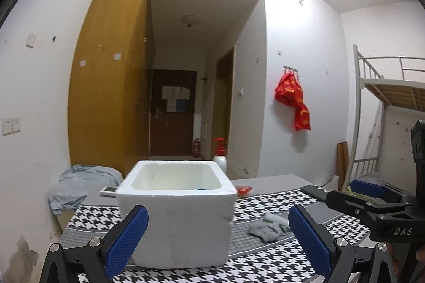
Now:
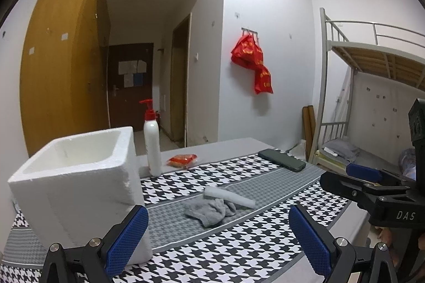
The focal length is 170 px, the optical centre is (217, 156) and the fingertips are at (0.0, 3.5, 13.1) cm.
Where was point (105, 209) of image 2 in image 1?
[216, 223]
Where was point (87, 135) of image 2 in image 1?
[175, 163]
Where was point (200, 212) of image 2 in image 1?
[261, 231]
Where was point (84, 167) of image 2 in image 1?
[206, 192]
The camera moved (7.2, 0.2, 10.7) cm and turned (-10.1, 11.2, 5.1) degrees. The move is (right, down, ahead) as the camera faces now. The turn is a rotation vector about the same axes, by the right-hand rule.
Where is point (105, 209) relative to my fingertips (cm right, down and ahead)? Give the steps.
Match in image 1: (216, 223)
Lens distortion: too large to triangulate
Estimated depth ≈ 14.6 cm
Right of the camera ≈ -12.0 cm
Down from the camera ≈ 5.7 cm
From the fingertips = (right, down, depth) − fingertips = (-12.0, 5.7, 14.6) − (0.0, 3.5, 13.1) = (-12.0, 2.2, 1.5) cm
Would the fingertips close on that exact spot? no
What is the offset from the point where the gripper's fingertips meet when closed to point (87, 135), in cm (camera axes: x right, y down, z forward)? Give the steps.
Match in image 1: (175, 163)
Lens distortion: too large to triangulate
Estimated depth ≈ 23.7 cm
Right of the camera ≈ -23.4 cm
Down from the camera ≈ -3.7 cm
From the fingertips = (right, down, depth) − fingertips = (-23.4, -3.7, 23.7) − (0.0, 3.5, 13.1) = (-23.4, -7.2, 10.6) cm
Would the fingertips close on that exact spot? no
